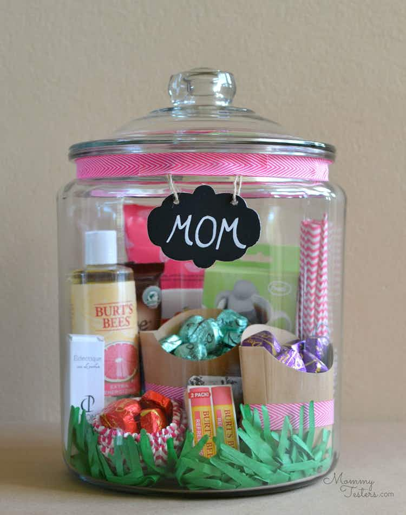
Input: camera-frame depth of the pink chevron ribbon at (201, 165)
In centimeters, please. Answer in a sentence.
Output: The camera is separated from the pink chevron ribbon at (201, 165) by 89 centimeters.
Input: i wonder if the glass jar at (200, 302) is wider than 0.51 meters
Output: No
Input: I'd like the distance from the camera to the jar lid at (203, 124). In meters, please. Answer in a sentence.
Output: The jar lid at (203, 124) is at a depth of 0.93 meters.
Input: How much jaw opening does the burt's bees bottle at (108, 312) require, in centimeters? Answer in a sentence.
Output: The span of the burt's bees bottle at (108, 312) from edge to edge is 5 centimeters.
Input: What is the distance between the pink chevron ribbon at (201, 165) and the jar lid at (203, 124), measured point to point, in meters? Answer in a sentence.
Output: The 3D distance between the pink chevron ribbon at (201, 165) and the jar lid at (203, 124) comes to 0.06 meters.
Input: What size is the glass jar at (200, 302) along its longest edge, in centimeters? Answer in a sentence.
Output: The real-world length of the glass jar at (200, 302) comes to approximately 35 centimeters.
